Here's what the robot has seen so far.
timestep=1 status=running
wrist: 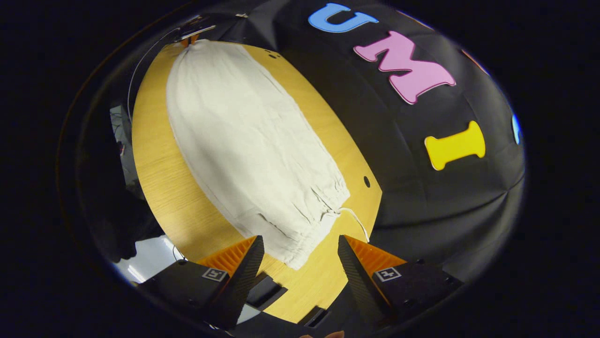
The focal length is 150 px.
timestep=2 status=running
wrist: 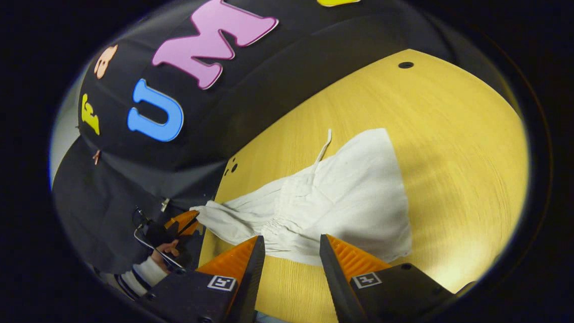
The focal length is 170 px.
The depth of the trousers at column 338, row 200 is 23.7 centimeters.
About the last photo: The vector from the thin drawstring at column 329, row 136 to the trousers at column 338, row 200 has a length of 19.5 centimeters.
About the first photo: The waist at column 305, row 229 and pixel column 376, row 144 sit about 57.4 centimeters from each other.
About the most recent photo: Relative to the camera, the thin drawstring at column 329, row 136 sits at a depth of 37.2 centimeters.
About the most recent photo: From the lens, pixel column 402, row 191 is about 17.0 centimeters away.
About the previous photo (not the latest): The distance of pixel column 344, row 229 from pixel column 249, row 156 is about 28.8 centimeters.
